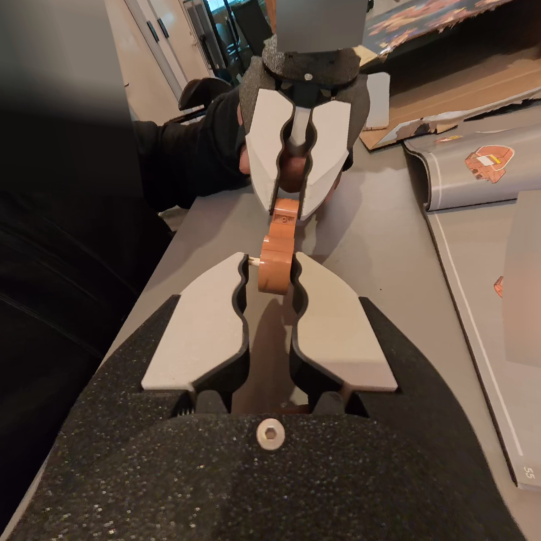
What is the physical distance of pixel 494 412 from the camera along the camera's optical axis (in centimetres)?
11.8

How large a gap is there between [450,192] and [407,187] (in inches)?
2.53

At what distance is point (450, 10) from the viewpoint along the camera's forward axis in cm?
31.4

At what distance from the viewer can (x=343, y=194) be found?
0.272m

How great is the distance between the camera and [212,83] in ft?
1.548

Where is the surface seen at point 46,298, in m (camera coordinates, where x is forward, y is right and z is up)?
(0.198, -0.189, -0.024)

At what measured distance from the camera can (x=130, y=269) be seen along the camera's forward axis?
11.14 inches

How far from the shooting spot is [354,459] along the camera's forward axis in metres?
0.046

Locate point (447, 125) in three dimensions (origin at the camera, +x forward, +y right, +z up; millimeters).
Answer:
(269, 200, 164)

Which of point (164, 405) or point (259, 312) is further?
point (259, 312)

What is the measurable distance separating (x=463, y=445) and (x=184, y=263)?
28.2 cm

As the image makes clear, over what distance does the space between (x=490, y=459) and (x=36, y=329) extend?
30.6 cm

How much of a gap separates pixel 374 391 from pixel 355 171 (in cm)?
28.8

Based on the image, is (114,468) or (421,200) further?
(421,200)

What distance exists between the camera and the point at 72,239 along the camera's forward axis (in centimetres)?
22.5

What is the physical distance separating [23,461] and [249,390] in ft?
0.589

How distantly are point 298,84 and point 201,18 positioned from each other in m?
1.780

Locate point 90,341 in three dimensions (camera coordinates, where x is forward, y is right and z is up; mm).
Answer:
(227, -174, -69)

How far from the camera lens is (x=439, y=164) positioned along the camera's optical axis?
0.191 metres

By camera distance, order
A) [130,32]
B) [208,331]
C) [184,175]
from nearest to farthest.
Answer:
1. [208,331]
2. [184,175]
3. [130,32]

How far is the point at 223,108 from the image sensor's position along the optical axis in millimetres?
264

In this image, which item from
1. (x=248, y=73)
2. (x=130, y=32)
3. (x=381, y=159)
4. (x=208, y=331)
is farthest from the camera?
(x=130, y=32)

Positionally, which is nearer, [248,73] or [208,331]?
[208,331]
